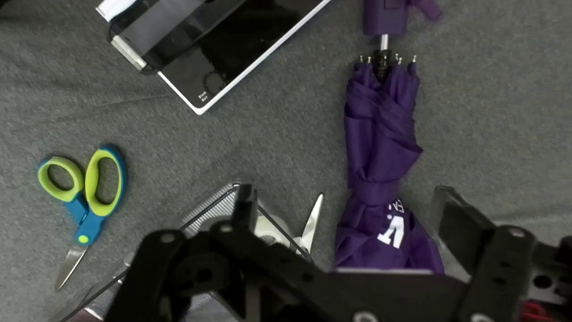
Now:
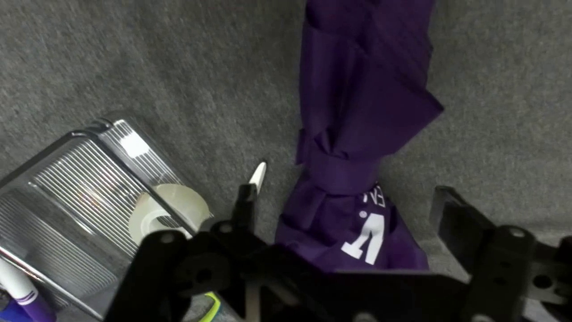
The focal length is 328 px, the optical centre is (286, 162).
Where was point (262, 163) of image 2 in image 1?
[321, 195]
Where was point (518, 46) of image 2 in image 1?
[468, 106]
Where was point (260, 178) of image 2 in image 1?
[320, 205]
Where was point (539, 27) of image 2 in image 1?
[478, 95]
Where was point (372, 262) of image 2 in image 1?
[397, 246]
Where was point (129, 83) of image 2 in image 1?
[242, 157]
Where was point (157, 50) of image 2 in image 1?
[259, 137]
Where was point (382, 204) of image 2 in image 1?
[402, 210]
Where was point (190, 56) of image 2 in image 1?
[277, 137]
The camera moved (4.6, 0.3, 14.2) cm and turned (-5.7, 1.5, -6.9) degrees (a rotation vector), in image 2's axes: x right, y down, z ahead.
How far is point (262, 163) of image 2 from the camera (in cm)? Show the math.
Same point in image 1: (321, 195)
Lens distortion: small
Corrected for the turn = (321, 195) rotated by (5.7, -1.5, 6.9) degrees = (310, 166)
Disparity in x = 310 - 262 = 48 px
Pixels from centre = 310 - 286 = 24 px
Depth = (focal length · move right - pixels from centre · move ahead) / disparity = (328 · 4.6 - 24 · 14.2) / 48 = (1508.8 - 340.8) / 48 = 1168 / 48 = 24.3 cm
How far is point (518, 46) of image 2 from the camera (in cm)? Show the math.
Same point in image 1: (468, 106)
Lens distortion: small
Corrected for the turn = (468, 106) rotated by (5.7, -1.5, 6.9) degrees = (468, 95)
Disparity in x = 468 - 518 = -50 px
Pixels from centre = 468 - 286 = 182 px
Depth = (focal length · move right - pixels from centre · move ahead) / disparity = (328 · 4.6 - 182 · 14.2) / (-50) = (1508.8 - 2584.4) / (-50) = -1075.6 / (-50) = 21.5 cm
